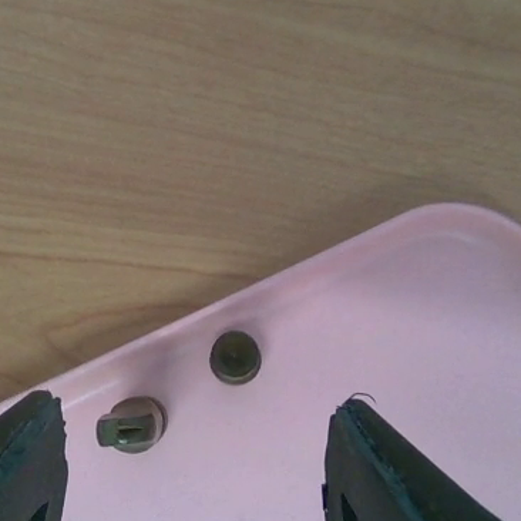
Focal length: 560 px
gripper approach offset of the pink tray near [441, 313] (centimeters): 8.7
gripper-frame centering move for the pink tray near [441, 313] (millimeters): right 81, then down 35
